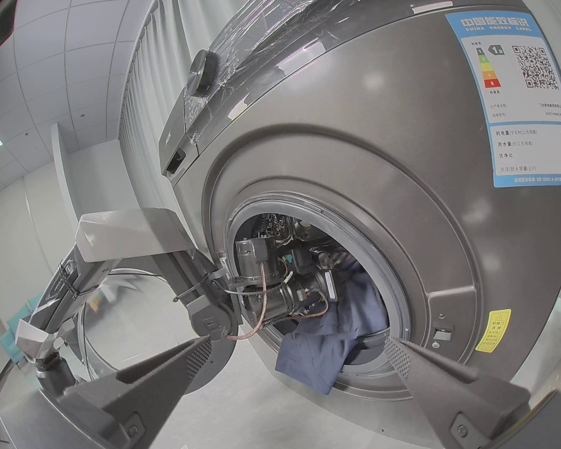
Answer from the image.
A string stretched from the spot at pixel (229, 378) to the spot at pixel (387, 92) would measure 93.0 cm.
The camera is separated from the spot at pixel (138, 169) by 253.7 cm.
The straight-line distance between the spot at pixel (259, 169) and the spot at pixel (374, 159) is 12.8 cm.
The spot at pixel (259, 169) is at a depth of 21.1 cm.
